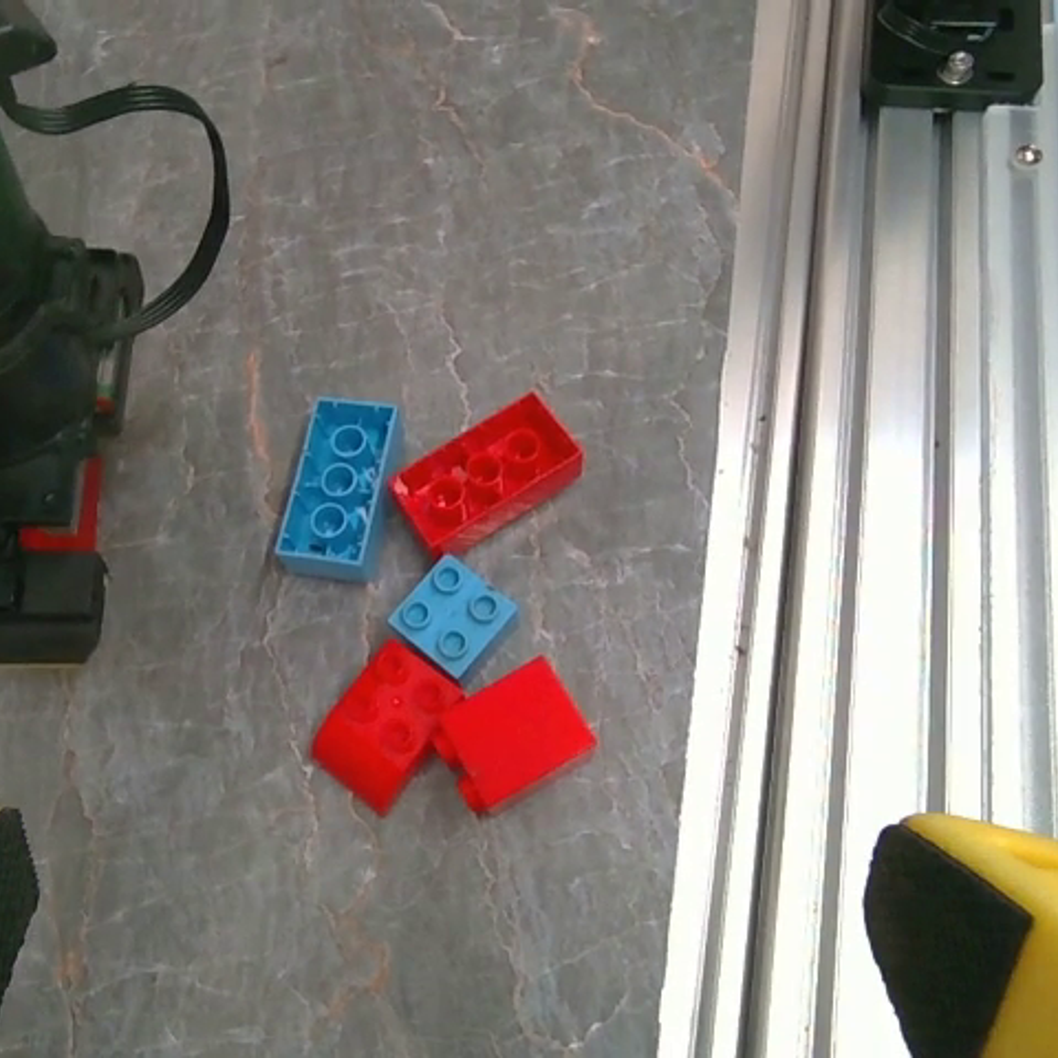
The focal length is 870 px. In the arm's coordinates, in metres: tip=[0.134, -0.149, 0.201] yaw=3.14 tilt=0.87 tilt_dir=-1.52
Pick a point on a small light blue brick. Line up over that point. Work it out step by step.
Small light blue brick: at (452, 618)
Spot straight below the gripper: (504, 891)
Offset right in the picture ≈ -0.013 m
Offset up in the picture ≈ 0.084 m
Picture right, in the arm's axes = (cos(yaw), sin(yaw)) = (cos(3.14), sin(3.14)) = (-1.000, 0.002)
Picture up, in the arm's axes = (-sin(yaw), cos(yaw)) = (-0.002, -1.000)
Move = offset right × picture right + offset up × picture up = -0.013 × (-1.000, 0.002) + 0.084 × (-0.002, -1.000) = (0.013, -0.084) m
Target = tip + move = (0.134, -0.149) + (0.013, -0.084) = (0.147, -0.233) m
Distance to move = √(0.013² + (-0.084)²) = 0.085 m
Already lined up (within 0.02 m)? 0.085 ≥ 0.02, so no
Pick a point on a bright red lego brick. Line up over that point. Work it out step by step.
Bright red lego brick: at (521, 457)
Spot straight below the gripper: (504, 891)
Offset right in the picture ≈ 0.012 m
Offset up in the picture ≈ 0.146 m
Picture right, in the arm's axes = (cos(yaw), sin(yaw)) = (cos(3.14), sin(3.14)) = (-1.000, 0.002)
Picture up, in the arm's axes = (-sin(yaw), cos(yaw)) = (-0.002, -1.000)
Move = offset right × picture right + offset up × picture up = 0.012 × (-1.000, 0.002) + 0.146 × (-0.002, -1.000) = (-0.012, -0.146) m
Target = tip + move = (0.134, -0.149) + (-0.012, -0.146) = (0.122, -0.295) m
Distance to move = √((-0.012)² + (-0.146)²) = 0.146 m
Already lined up (within 0.02 m)? 0.146 ≥ 0.02, so no
